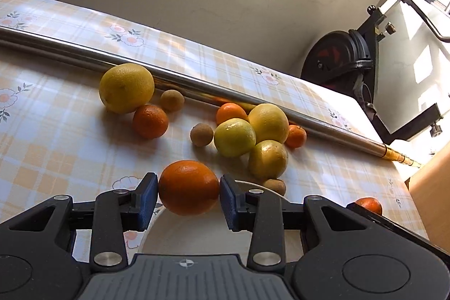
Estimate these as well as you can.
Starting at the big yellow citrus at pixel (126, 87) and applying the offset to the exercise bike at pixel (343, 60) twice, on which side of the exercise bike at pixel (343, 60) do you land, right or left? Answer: Right.
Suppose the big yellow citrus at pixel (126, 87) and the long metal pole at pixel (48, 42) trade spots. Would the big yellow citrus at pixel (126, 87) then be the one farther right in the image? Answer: No.
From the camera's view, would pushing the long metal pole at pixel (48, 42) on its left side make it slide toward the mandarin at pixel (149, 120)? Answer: Yes.
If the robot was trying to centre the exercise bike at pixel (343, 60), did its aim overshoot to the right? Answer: No.
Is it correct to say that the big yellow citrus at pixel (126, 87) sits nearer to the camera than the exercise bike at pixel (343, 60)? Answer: Yes.
